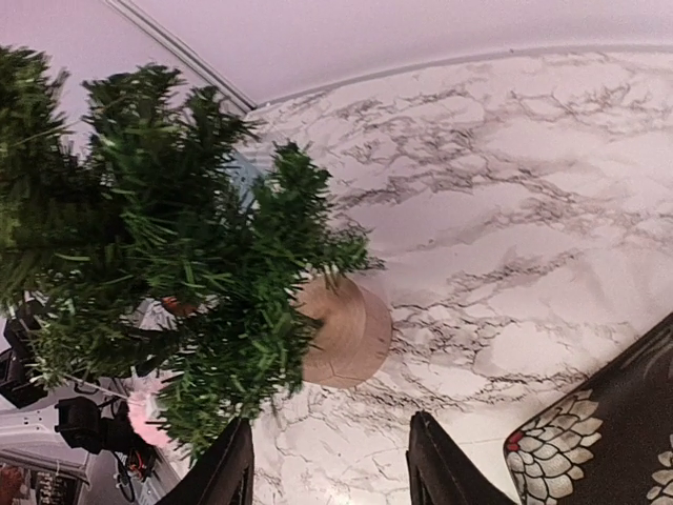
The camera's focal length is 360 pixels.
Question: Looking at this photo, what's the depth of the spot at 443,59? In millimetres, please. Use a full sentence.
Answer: From where the picture was taken, the spot at 443,59 is about 476 millimetres away.

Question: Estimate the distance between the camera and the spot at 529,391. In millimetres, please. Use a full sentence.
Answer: The distance from the camera to the spot at 529,391 is 238 millimetres.

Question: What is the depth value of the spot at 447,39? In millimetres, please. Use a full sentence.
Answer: Relative to the camera, the spot at 447,39 sits at a depth of 457 millimetres.

